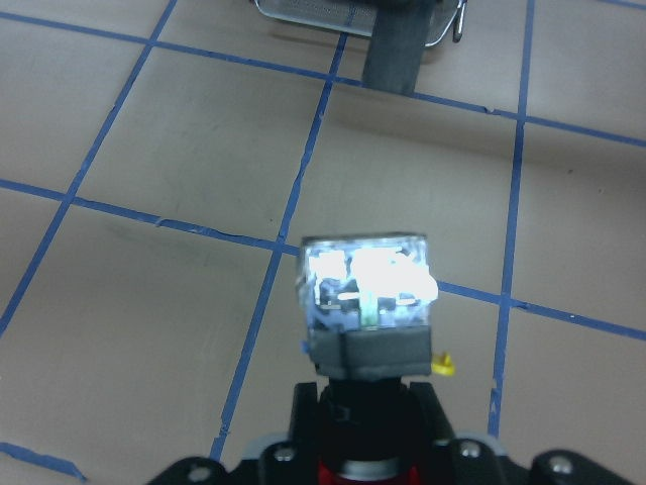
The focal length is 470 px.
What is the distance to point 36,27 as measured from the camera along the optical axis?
60.9 cm

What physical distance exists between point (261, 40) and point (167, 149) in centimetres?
19.7

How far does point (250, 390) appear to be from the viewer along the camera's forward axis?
43.5 centimetres

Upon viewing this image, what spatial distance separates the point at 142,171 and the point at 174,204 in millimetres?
58

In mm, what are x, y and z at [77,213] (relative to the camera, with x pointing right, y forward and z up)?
(-267, 503, 33)

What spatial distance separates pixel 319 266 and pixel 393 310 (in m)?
0.02

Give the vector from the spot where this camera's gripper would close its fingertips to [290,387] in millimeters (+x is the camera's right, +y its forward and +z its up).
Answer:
(-46, 277, -76)

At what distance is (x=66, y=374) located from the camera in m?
0.44

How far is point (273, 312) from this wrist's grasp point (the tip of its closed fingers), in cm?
31.2

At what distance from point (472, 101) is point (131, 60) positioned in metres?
0.43

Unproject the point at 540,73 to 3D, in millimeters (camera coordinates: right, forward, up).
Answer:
(275, 598, 219)

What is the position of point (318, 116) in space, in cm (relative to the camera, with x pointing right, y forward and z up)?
(-0.9, 56.2, 15.3)

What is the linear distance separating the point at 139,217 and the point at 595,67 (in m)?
0.59

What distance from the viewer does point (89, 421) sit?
421mm

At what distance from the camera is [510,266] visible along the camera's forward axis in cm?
49.2

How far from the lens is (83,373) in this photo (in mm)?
437

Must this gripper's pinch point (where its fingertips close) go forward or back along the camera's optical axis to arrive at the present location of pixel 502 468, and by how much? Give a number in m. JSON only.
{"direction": "back", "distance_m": 0.051}

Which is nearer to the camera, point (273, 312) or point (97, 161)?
point (273, 312)

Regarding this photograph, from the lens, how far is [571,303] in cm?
47.7

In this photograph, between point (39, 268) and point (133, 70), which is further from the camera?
point (133, 70)

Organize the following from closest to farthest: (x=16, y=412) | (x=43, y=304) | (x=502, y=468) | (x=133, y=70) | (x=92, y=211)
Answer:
1. (x=502, y=468)
2. (x=16, y=412)
3. (x=43, y=304)
4. (x=92, y=211)
5. (x=133, y=70)

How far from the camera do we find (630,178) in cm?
53.8

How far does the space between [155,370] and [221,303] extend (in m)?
0.09

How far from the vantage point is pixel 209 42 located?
1.983ft

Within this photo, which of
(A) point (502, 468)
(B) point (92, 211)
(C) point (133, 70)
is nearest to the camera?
(A) point (502, 468)

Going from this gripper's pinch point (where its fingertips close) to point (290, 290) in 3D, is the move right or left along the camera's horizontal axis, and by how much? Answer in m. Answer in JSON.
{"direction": "left", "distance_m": 0.049}
